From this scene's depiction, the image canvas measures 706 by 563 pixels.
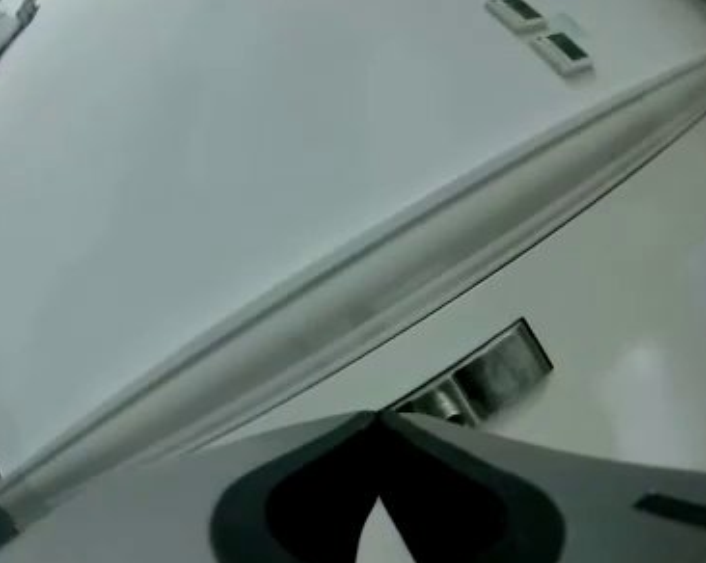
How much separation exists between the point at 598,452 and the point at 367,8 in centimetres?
74.3

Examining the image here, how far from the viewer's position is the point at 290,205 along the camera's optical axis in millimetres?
338

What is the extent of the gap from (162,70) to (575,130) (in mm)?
685

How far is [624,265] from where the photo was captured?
0.29 meters

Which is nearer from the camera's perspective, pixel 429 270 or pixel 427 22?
pixel 429 270

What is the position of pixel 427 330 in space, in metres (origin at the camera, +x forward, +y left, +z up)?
(0.308, -0.081, -0.054)

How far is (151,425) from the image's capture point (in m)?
0.31

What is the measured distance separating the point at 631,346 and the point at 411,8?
24.02 inches

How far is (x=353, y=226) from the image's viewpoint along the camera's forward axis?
0.32 metres

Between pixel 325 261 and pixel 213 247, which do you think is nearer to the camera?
pixel 325 261

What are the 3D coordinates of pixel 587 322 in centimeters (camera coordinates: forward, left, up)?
(28.5, -27.7, -5.1)

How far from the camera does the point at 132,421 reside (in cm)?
30.3

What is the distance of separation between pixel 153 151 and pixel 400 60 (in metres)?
0.40

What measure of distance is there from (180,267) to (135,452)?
258 mm

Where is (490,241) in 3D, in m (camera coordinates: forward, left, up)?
(0.304, -0.155, 0.044)

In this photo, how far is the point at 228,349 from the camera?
0.30 meters

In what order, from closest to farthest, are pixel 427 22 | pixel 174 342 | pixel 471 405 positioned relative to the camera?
pixel 471 405, pixel 174 342, pixel 427 22

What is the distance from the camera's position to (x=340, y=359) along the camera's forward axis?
0.31 meters

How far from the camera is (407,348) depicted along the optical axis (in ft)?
1.01

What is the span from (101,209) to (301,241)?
1.182 ft

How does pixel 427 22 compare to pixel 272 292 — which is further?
pixel 427 22

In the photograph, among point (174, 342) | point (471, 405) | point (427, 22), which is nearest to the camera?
point (471, 405)

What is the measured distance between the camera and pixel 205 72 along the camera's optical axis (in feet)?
1.31
